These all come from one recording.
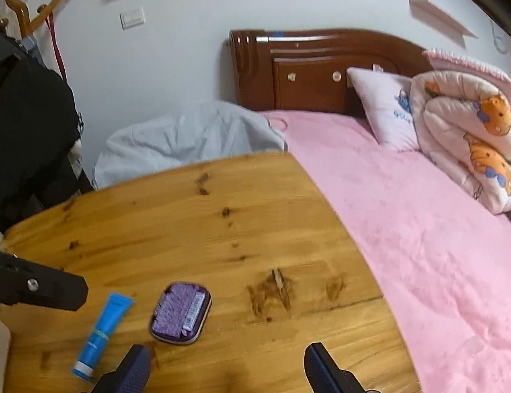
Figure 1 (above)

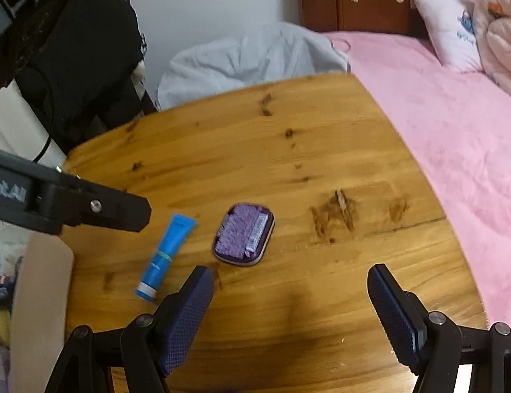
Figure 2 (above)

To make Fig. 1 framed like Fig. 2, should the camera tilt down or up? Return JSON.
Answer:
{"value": "down"}
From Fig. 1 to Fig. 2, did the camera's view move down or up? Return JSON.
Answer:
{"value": "down"}
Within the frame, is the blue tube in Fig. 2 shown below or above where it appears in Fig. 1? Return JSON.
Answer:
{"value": "above"}
